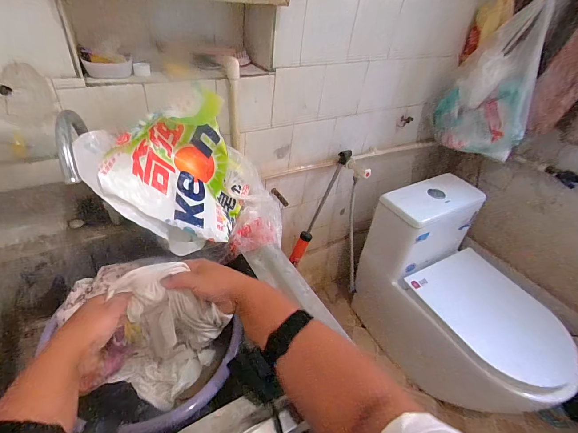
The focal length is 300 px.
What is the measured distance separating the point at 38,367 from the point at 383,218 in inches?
37.30

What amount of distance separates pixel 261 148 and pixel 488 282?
0.914 metres

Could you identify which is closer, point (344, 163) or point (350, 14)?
point (350, 14)

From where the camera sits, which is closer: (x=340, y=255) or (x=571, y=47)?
(x=571, y=47)

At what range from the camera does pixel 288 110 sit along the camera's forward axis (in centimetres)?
81.5

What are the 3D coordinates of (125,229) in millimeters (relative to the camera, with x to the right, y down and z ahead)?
(-354, 28, 639)

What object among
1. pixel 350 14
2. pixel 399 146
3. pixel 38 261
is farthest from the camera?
pixel 399 146

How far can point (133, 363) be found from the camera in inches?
20.00

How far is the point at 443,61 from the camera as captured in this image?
94.5 centimetres

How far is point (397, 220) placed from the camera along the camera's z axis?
0.996m

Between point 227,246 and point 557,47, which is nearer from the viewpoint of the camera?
point 227,246

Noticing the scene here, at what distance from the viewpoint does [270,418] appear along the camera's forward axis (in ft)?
1.291

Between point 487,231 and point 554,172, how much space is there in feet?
1.612

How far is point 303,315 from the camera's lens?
39.9 cm

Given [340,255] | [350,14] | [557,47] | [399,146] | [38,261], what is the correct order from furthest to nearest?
[340,255], [399,146], [557,47], [350,14], [38,261]

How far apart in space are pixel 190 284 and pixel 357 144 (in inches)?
30.83

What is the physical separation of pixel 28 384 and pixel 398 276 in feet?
3.272

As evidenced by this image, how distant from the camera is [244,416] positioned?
394mm

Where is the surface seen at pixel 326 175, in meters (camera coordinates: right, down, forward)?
(0.123, -0.138, 1.023)

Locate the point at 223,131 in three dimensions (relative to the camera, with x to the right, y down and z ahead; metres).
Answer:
(-0.160, -0.208, 0.735)

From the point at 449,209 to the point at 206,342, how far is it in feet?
2.676

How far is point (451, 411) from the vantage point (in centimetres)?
116.7

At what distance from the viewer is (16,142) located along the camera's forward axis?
0.527 metres
